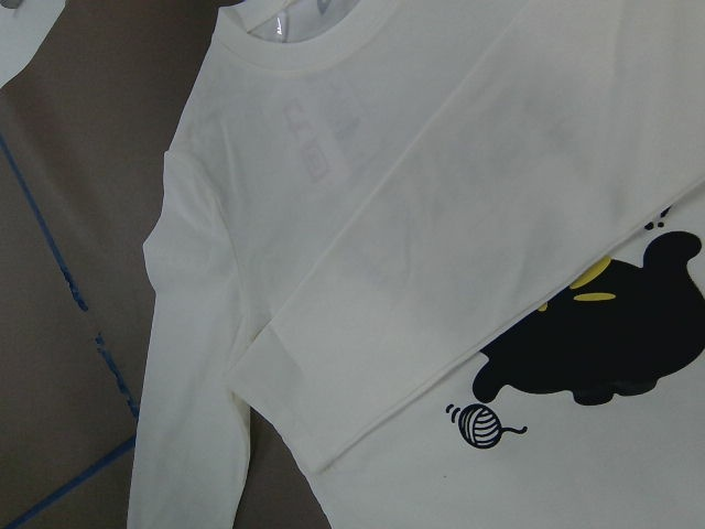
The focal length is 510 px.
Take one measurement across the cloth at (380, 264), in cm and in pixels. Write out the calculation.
Actual span ≈ 43.6 cm
Opposite edges: (148, 264), (684, 264)
Span in pixels = 684 - 148 = 536 px
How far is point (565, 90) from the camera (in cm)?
31.2
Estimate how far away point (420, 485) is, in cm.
38.5
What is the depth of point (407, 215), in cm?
36.8
